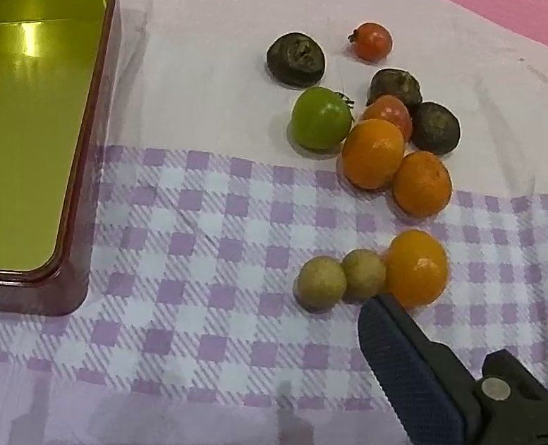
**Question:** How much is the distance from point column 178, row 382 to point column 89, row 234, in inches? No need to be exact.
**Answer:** 3

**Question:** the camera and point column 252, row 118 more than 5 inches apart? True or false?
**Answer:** True.

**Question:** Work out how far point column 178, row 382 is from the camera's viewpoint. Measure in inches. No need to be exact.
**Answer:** 7

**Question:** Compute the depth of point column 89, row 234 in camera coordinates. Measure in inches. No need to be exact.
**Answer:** 8

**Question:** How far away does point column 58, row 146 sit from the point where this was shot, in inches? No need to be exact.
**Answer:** 9

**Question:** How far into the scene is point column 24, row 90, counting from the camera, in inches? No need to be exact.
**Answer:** 10

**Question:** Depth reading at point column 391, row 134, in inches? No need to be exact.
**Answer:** 10

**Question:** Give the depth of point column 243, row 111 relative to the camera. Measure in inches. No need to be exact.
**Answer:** 11

